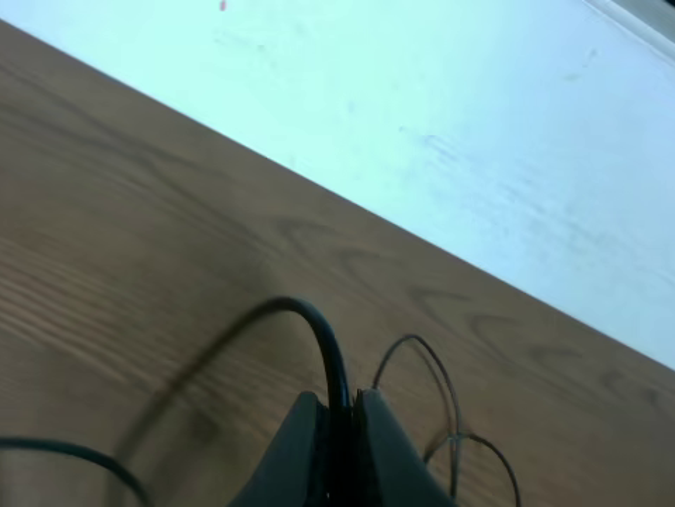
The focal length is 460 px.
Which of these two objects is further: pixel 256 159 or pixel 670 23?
pixel 256 159

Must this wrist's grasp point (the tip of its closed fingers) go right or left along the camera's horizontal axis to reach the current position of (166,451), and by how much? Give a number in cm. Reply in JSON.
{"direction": "left", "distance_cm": 14.6}

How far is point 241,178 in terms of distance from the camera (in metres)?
0.593

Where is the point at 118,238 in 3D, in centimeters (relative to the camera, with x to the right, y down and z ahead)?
(-22.9, -1.5, 47.7)

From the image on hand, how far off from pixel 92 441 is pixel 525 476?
1.510 feet

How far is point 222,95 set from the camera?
1.877 feet

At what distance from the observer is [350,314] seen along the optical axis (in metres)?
0.549

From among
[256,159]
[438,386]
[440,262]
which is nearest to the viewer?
[438,386]

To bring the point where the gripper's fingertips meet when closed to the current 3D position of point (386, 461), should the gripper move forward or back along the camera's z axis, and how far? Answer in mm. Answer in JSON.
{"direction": "back", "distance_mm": 32}

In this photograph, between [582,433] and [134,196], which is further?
[582,433]

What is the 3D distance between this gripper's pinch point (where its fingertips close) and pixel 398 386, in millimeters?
448

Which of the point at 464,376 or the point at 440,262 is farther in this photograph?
the point at 440,262

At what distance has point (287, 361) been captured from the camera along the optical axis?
0.482 meters

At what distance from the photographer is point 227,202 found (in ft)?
1.845

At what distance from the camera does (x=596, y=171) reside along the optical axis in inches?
21.08

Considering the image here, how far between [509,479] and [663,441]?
0.316 meters

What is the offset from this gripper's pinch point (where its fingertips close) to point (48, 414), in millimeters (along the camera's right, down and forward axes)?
(-234, 97, 272)

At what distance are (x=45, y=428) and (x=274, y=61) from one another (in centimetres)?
42.8

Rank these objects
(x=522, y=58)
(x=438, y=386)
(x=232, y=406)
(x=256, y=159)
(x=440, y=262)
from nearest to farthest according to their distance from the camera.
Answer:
(x=232, y=406), (x=522, y=58), (x=438, y=386), (x=256, y=159), (x=440, y=262)

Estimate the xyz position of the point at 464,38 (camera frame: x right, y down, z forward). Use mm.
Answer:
(130, -219, 464)

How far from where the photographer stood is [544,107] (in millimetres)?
496

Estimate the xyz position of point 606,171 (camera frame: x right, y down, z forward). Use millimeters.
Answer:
(317, -97, 533)

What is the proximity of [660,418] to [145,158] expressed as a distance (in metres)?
0.821

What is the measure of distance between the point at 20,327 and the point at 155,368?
0.118m

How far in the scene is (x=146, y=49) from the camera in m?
0.551

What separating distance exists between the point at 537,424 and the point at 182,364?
1.452 feet

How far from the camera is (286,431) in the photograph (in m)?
0.073
